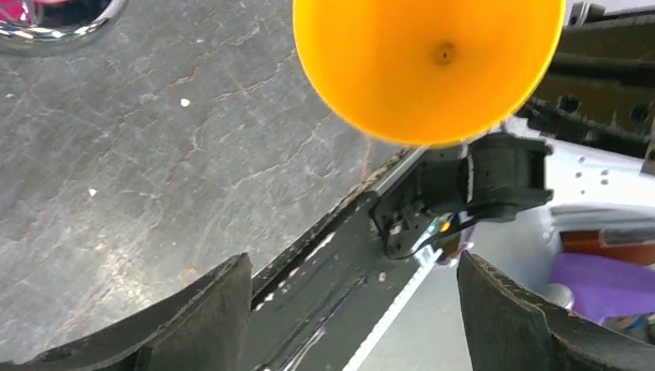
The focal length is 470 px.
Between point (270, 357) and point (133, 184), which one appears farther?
point (270, 357)

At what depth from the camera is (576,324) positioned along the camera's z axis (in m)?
0.086

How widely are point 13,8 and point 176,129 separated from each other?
0.120 metres

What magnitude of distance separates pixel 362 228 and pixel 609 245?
0.538m

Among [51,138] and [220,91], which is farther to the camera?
[220,91]

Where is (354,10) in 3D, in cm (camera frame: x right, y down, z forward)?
(0.9, -5.9, 16.0)

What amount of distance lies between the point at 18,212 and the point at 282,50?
0.254 meters

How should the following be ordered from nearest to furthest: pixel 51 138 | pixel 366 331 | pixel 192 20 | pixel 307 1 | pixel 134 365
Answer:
pixel 134 365 → pixel 307 1 → pixel 51 138 → pixel 192 20 → pixel 366 331

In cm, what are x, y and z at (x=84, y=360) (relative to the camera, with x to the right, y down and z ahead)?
(-3.7, 2.6, 7.1)

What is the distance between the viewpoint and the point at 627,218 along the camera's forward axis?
2.358ft

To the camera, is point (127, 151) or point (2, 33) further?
point (127, 151)

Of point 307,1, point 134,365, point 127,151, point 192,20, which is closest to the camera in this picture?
point 134,365

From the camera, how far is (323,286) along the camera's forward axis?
0.443 metres

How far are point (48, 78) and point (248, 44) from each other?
0.162m

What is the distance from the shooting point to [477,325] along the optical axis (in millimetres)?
122

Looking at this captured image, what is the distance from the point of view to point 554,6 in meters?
0.131

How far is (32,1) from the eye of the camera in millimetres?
301

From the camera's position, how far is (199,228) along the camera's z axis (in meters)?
0.370

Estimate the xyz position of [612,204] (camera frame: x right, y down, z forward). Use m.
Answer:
(0.294, 0.019, 0.455)

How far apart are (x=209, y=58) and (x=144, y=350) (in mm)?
348

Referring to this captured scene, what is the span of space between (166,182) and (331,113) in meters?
0.189

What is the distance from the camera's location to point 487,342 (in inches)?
4.45

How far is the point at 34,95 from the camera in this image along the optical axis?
1.011 ft
